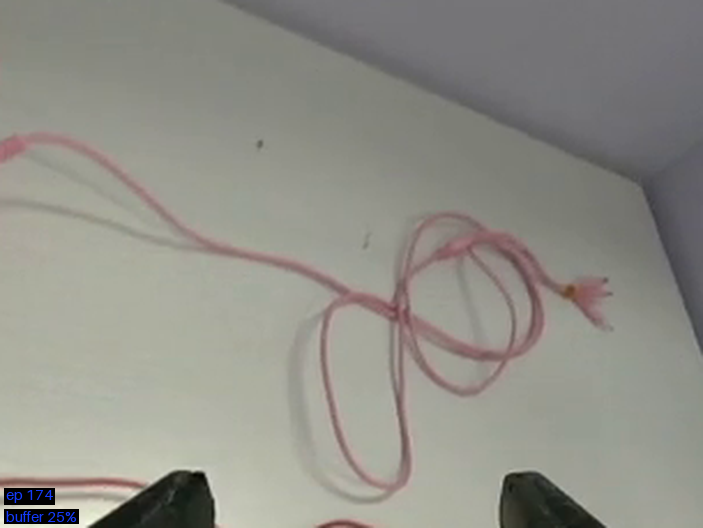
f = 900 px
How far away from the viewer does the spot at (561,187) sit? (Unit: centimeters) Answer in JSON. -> {"estimate_cm": 89.7}
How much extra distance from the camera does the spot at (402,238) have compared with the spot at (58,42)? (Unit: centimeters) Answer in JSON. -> {"estimate_cm": 12.0}
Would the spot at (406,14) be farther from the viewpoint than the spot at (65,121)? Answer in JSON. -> {"estimate": true}
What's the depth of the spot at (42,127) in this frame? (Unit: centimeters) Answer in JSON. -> {"estimate_cm": 52.9}
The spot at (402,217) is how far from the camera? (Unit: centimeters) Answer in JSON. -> {"estimate_cm": 70.5}
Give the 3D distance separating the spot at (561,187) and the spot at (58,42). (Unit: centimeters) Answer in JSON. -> {"estimate_cm": 50.6}
